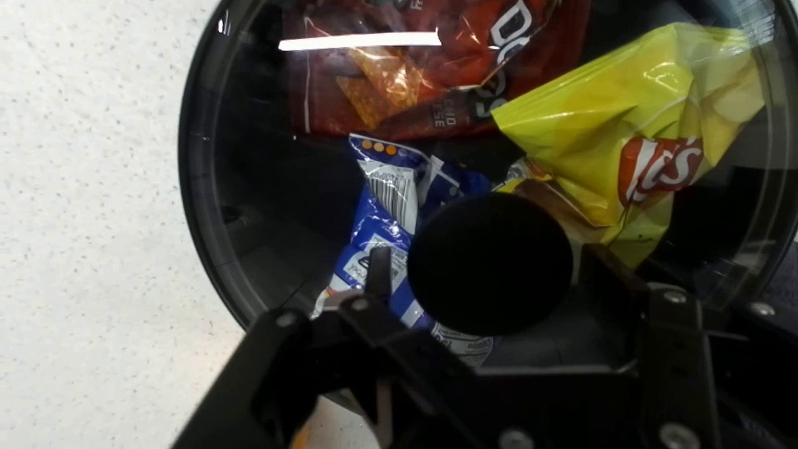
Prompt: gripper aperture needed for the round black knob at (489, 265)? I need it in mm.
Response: 54

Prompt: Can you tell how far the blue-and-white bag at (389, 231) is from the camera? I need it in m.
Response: 0.241

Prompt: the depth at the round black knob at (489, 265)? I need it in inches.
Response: 5.9

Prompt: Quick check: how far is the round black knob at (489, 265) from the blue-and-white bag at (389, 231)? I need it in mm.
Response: 99

